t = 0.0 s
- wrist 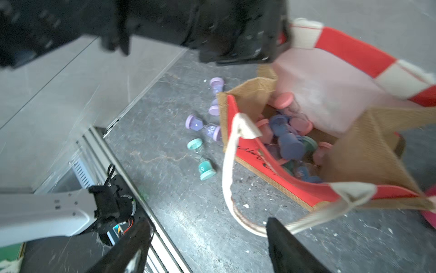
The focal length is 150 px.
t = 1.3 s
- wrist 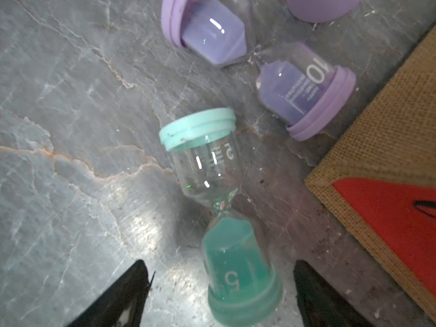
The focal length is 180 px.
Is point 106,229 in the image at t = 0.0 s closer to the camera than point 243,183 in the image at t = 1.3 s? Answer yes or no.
no
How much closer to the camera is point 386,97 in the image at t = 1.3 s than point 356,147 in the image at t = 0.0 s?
0.075 m
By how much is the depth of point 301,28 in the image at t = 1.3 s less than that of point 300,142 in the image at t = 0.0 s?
0.172 m
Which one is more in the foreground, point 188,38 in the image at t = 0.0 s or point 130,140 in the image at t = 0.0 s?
point 188,38 in the image at t = 0.0 s
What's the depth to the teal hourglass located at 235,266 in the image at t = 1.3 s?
0.095 m
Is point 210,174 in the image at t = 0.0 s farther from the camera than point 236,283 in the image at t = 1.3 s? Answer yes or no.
yes
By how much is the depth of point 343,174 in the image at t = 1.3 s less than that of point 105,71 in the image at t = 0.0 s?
0.377 m
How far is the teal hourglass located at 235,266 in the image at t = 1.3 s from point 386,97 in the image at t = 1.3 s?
0.142 m
